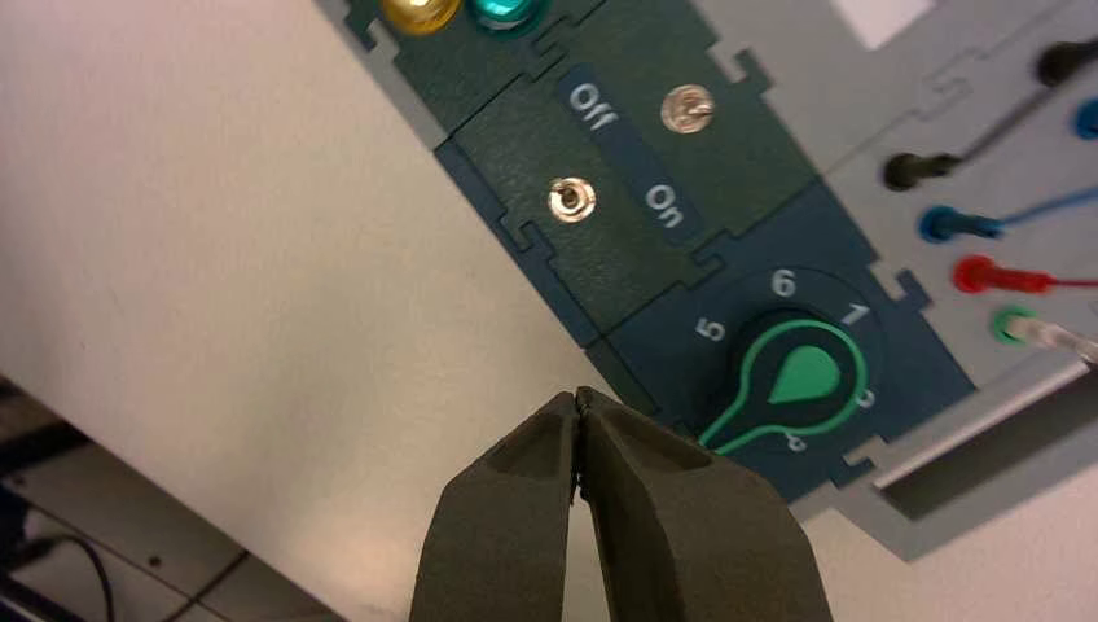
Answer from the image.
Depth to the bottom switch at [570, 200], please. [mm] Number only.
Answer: 212
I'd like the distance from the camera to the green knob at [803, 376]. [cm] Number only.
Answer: 19
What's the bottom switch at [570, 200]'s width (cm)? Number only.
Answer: 2
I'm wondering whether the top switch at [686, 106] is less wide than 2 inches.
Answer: yep
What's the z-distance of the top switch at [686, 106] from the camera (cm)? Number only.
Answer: 20
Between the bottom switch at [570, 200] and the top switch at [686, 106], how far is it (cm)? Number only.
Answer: 5
